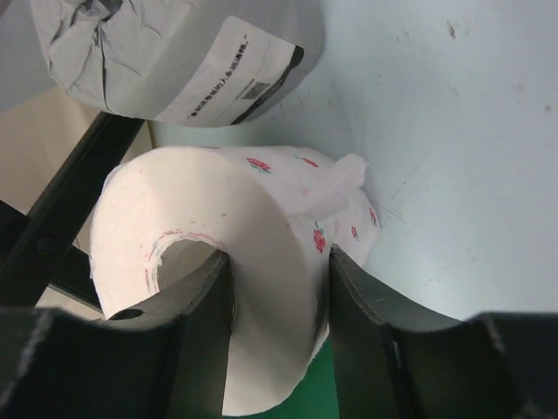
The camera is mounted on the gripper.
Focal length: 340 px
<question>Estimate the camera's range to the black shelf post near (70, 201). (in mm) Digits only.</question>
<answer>197</answer>
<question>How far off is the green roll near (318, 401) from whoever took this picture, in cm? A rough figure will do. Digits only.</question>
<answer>17</answer>
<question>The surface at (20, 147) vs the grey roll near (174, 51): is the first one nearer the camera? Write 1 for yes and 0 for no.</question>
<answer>0</answer>
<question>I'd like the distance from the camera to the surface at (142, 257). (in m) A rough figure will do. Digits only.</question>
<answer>0.14</answer>
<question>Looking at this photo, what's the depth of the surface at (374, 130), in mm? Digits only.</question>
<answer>202</answer>
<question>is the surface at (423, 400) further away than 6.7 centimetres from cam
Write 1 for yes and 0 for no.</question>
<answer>0</answer>
